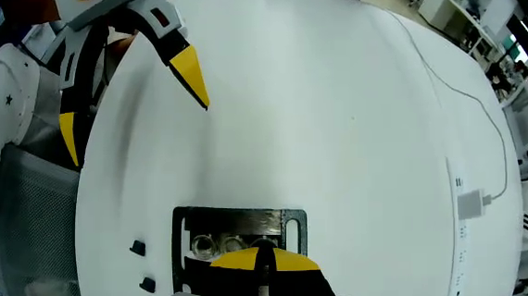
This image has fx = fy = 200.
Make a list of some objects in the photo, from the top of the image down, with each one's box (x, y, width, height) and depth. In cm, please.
metal ring: [192, 235, 25, 25]; 13.8 cm
metal ring: [220, 235, 27, 18]; 13.9 cm
small black plastic part: [130, 240, 15, 16]; 16.9 cm
small black plastic part: [139, 278, 17, 15]; 15.6 cm

